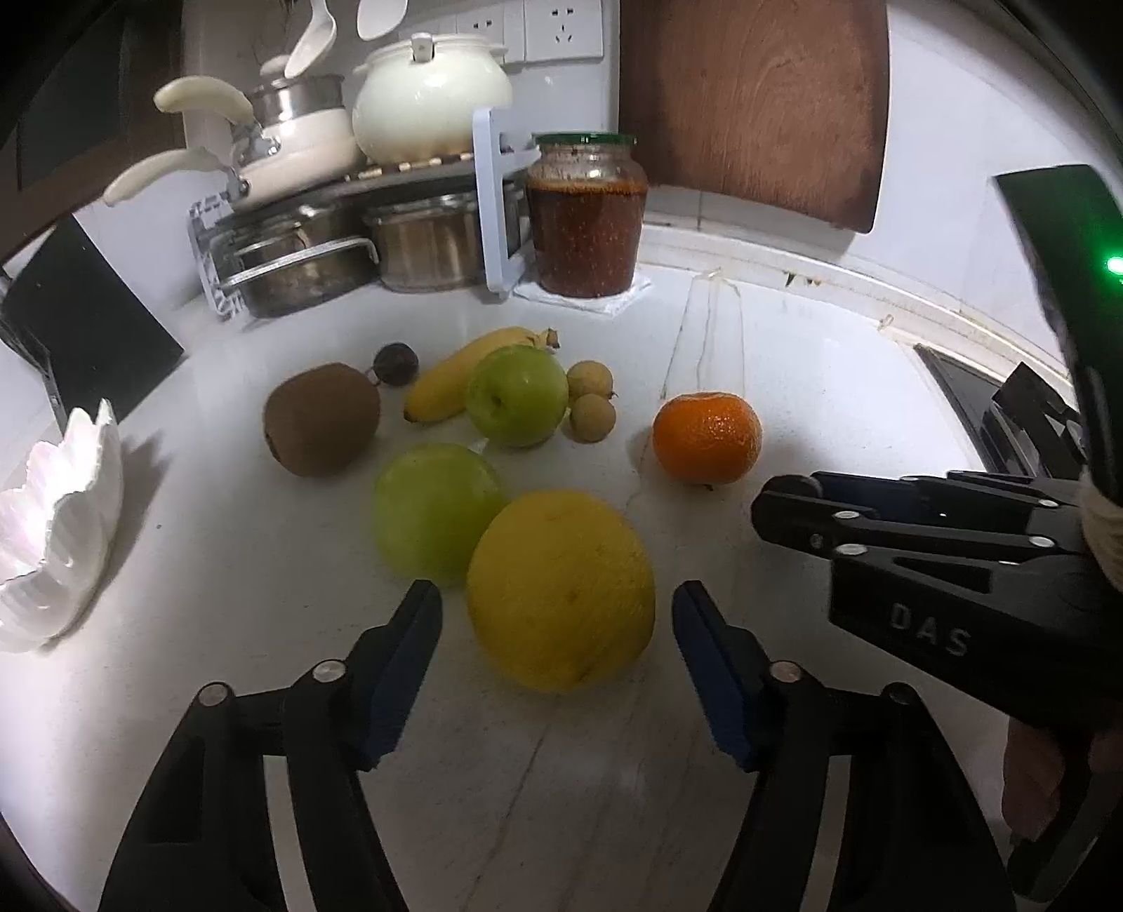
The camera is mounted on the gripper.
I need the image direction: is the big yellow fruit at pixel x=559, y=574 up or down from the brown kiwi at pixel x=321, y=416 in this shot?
down
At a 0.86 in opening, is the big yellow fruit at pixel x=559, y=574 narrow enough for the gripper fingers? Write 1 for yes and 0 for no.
0
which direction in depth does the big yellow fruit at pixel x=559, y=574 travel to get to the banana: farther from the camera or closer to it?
farther
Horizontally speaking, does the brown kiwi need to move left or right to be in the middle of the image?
right
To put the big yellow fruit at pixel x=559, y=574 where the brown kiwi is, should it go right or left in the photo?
left
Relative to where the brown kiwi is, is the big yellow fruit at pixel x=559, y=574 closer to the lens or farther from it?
closer
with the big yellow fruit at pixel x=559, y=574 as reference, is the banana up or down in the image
up
